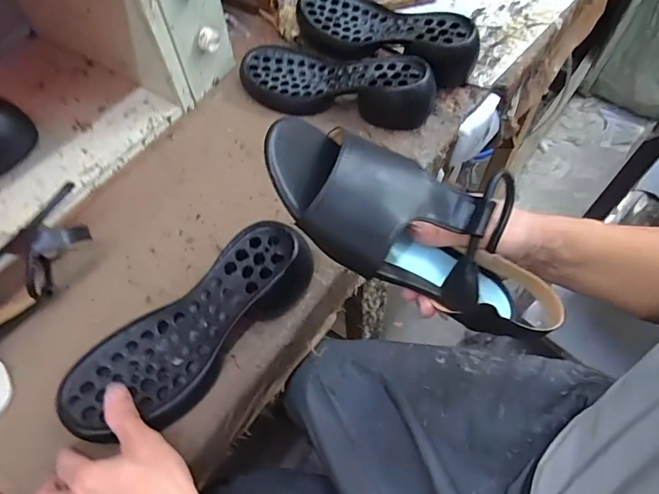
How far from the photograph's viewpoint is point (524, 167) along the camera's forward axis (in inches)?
54.39

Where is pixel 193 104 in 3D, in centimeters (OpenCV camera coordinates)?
(-17.9, -18.6, 58.9)

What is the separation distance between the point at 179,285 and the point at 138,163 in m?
0.181

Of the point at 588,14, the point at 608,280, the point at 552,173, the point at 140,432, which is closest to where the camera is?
the point at 140,432

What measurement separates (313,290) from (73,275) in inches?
9.90

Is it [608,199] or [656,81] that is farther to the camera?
[656,81]

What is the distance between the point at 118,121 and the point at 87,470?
0.420m

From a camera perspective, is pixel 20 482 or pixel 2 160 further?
pixel 2 160

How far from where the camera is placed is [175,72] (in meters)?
0.546

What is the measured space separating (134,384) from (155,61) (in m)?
0.371

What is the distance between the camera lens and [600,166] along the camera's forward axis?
138.2 cm

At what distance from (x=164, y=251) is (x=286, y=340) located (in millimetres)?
167

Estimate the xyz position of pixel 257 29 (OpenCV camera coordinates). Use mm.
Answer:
(-106, -316, 658)

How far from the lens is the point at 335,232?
0.953 ft

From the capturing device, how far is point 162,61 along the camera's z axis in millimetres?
529

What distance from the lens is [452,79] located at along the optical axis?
1.879 ft

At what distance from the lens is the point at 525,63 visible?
0.606 m

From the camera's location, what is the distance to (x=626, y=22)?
4.390 feet

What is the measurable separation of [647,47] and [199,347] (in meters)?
1.607

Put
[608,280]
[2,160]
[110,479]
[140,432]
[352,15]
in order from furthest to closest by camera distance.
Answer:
[352,15]
[2,160]
[608,280]
[140,432]
[110,479]

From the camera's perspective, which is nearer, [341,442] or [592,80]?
[341,442]

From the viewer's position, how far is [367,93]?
53.9 cm

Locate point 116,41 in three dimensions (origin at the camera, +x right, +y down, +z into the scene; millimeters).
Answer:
(-258, -248, 543)
